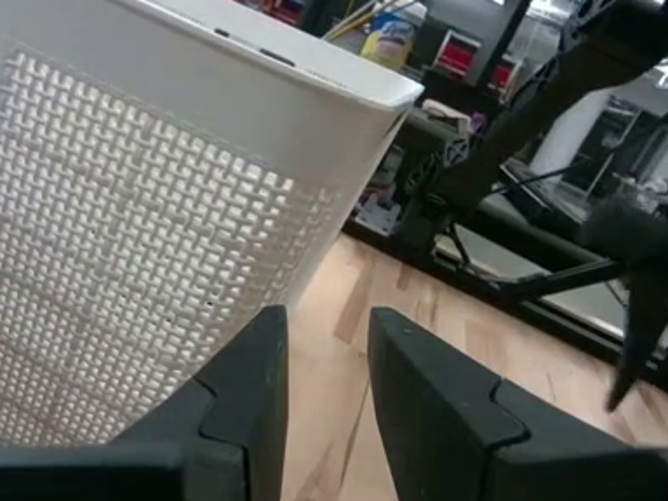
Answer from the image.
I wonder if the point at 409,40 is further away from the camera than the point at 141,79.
yes
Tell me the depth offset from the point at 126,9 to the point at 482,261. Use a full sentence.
The camera's distance to the point at 482,261 is greater than its distance to the point at 126,9 by 0.752 m.
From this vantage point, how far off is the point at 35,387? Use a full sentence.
The distance from the camera to the point at 35,387 comes out to 0.178 m.
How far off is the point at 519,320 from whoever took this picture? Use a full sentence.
The z-distance from the camera to the point at 519,320 is 0.777 m.
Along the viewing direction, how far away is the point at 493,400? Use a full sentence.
The depth of the point at 493,400 is 0.071 m.
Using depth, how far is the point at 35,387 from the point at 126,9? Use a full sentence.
The point at 126,9 lies at a distance from the point at 35,387 of about 0.124 m.
